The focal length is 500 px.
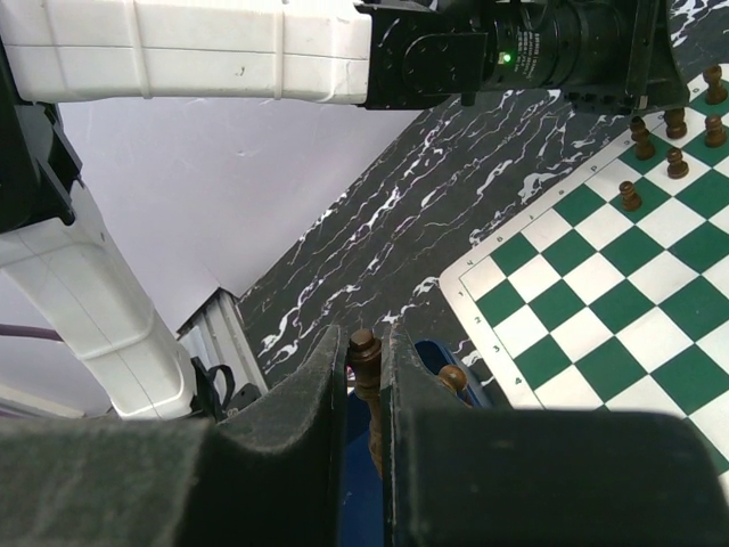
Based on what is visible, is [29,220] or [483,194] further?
[483,194]

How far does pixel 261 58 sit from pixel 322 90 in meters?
0.04

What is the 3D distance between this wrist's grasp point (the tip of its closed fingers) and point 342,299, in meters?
0.43

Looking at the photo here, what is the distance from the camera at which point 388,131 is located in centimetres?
71.3

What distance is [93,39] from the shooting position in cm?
24.9

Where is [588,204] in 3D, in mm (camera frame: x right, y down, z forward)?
(204, -63, 438)

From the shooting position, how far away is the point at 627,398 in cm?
33.1

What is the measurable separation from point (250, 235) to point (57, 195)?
0.45 m

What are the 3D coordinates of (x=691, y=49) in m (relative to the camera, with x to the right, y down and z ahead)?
(0.321, -0.219, 0.463)

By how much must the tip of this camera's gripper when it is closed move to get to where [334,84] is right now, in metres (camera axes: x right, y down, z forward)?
(-0.019, -0.130, 0.143)

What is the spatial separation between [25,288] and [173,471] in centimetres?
34.4

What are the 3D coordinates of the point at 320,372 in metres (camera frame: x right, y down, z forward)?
(-0.009, 0.020, 0.103)

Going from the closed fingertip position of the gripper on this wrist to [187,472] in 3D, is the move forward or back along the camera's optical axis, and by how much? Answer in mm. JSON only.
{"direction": "back", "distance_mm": 116}

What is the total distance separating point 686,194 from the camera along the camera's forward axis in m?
0.39

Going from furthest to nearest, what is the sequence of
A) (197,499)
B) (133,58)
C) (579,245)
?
(579,245) → (133,58) → (197,499)

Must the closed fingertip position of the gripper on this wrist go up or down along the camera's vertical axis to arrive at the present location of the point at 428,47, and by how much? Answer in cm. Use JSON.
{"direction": "up", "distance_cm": 15.3}

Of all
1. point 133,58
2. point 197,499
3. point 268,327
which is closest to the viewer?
point 197,499

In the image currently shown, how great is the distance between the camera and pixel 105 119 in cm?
58.7

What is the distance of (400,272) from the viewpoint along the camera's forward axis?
54.3 cm

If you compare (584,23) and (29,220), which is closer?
(29,220)

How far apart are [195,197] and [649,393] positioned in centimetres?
57.6

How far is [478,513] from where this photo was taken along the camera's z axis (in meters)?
0.03

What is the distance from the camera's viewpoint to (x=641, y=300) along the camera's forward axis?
0.36 meters

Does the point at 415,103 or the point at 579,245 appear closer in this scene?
the point at 415,103

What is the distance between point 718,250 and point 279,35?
0.33m

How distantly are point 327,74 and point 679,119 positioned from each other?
317 mm

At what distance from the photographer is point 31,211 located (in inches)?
10.84
